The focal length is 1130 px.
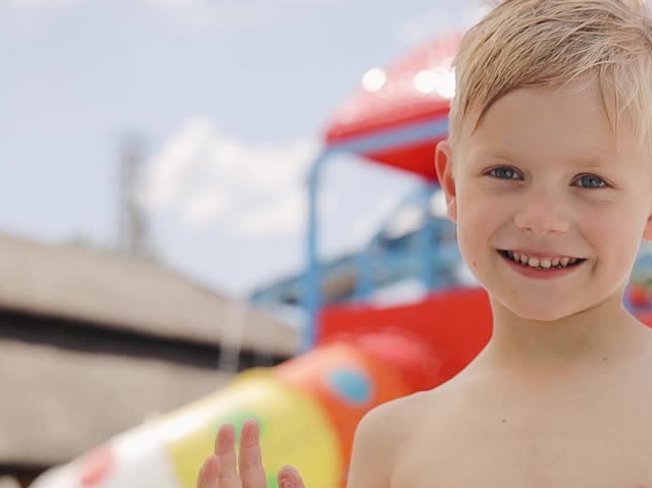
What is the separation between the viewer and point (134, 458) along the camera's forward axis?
5.21m

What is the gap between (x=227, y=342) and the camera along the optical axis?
75.4 feet

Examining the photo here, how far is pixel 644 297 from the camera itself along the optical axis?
8.97 metres

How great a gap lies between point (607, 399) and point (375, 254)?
645 cm

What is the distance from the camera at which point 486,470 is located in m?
1.26

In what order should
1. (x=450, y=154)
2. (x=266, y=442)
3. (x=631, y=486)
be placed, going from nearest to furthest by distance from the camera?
1. (x=631, y=486)
2. (x=450, y=154)
3. (x=266, y=442)

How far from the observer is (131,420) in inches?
779

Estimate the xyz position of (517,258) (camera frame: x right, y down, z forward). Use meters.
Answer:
(0.21, 0.02, 1.25)

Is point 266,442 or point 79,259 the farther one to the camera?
point 79,259

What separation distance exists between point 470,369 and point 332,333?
5.05 m

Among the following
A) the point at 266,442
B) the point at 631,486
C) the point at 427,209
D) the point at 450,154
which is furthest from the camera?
the point at 427,209

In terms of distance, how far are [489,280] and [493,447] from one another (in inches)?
7.5

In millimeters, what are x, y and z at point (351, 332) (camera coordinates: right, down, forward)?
(142, 491, 6263)

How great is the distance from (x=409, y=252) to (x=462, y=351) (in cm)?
191

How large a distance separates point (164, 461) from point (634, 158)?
4192 millimetres

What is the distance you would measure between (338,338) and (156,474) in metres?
1.50

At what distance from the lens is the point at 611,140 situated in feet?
4.01

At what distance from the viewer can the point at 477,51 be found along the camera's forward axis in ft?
4.33

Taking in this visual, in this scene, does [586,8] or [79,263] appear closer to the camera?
[586,8]

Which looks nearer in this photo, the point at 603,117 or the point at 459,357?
the point at 603,117

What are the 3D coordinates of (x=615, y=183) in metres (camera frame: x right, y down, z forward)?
(0.32, -0.07, 1.23)

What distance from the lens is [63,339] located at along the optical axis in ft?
68.7

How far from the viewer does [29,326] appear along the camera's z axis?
20.8m
